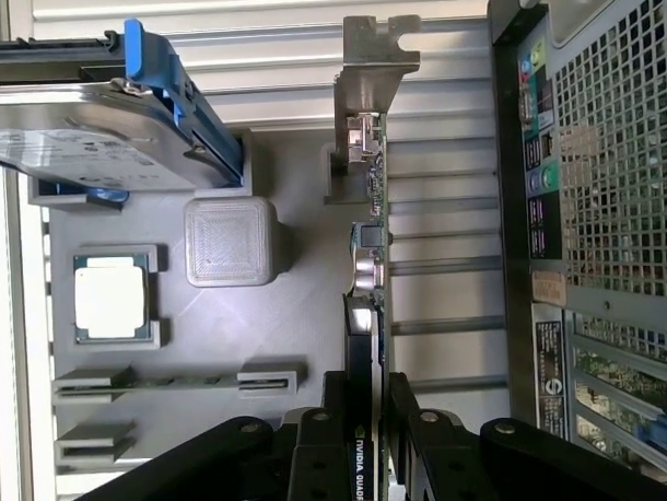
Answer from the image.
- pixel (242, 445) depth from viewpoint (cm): 10.0
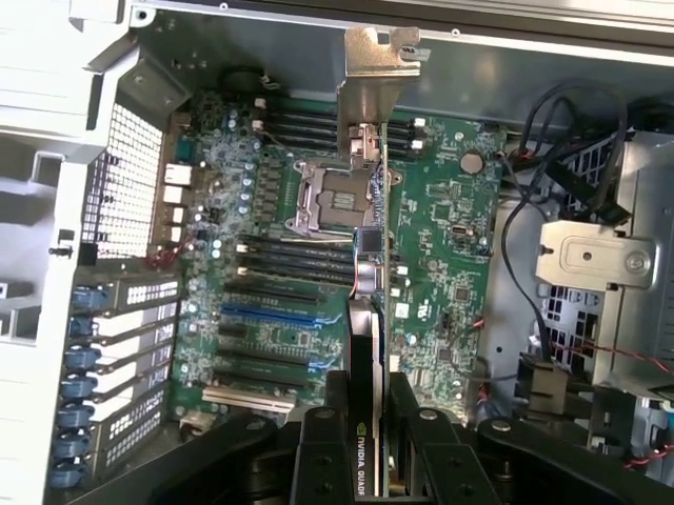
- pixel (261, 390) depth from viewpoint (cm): 39.1
